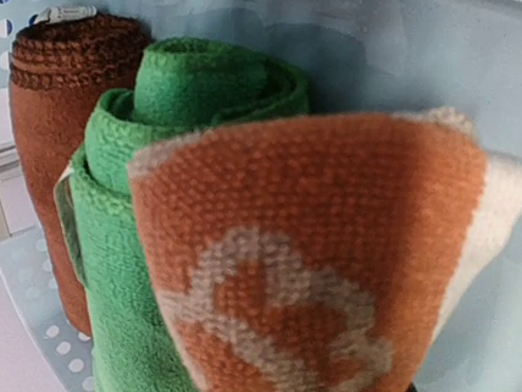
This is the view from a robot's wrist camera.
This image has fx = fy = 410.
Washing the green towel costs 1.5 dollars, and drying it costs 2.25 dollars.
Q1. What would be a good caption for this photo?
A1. Colorful cloths sit close together in a pale bin.

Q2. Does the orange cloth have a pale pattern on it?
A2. Yes, the orange cloth has a pale pattern on it.

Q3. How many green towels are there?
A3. One green towel

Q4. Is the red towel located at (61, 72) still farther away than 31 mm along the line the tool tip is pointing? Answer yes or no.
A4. Yes.

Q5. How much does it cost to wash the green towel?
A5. 1.5 dollars

